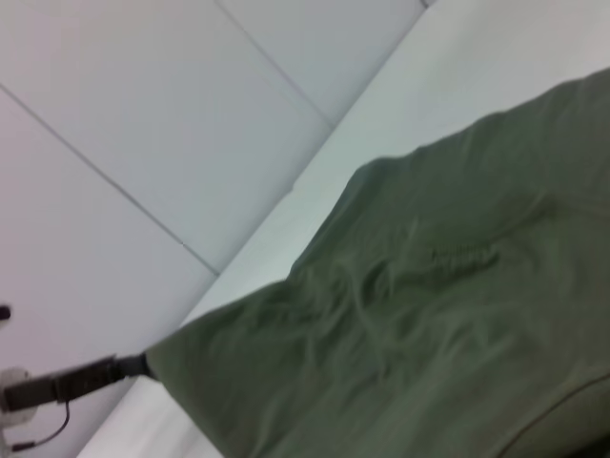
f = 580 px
<question>Estimate how far from the lens the spot at pixel (487, 76) is. I need it in m. Answer in JSON.</question>
<answer>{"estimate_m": 0.694}</answer>
<question>Quick check: how far is the spot at pixel (166, 227) from the spot at pixel (487, 76) (m)? Answer in JSON.</question>
<answer>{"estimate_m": 0.577}</answer>
<question>Pick the nearer of the spot at pixel (406, 308) and the spot at pixel (287, 72). Answer in JSON.</question>
<answer>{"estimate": "spot at pixel (406, 308)"}</answer>
<question>What's the z-distance of the spot at pixel (377, 89) from the camera (m)? Answer in JSON.</question>
<answer>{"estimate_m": 1.102}</answer>
<question>Give the depth of the spot at pixel (44, 120) relative to the camera. I need it in m. Answer in JSON.</question>
<answer>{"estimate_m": 0.922}</answer>
<question>How much distance separates the camera from the spot at pixel (166, 227) (m)? Answer in JSON.</question>
<answer>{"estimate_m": 0.995}</answer>
<question>Please compute the straight-line distance between the spot at pixel (406, 308) and the spot at pixel (44, 120). I need it in m. Answer in JSON.</question>
<answer>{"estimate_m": 0.731}</answer>
<question>What distance is the spot at pixel (168, 199) from the camera at (m)? Answer in JSON.</question>
<answer>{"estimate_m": 1.003}</answer>
